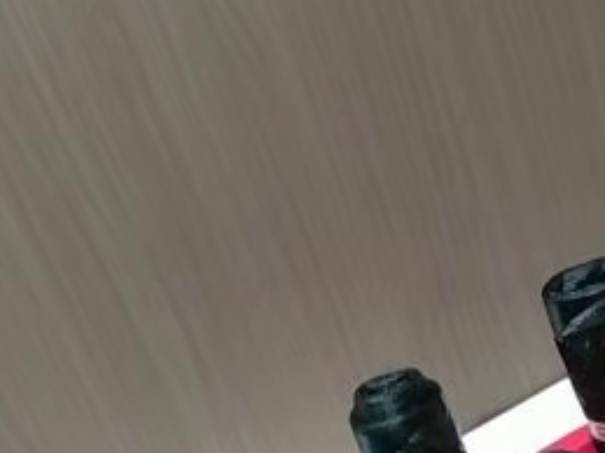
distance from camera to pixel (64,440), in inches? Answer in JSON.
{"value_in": 21.6}
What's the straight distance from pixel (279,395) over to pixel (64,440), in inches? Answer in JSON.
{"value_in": 5.0}
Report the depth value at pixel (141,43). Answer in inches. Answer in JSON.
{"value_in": 20.6}
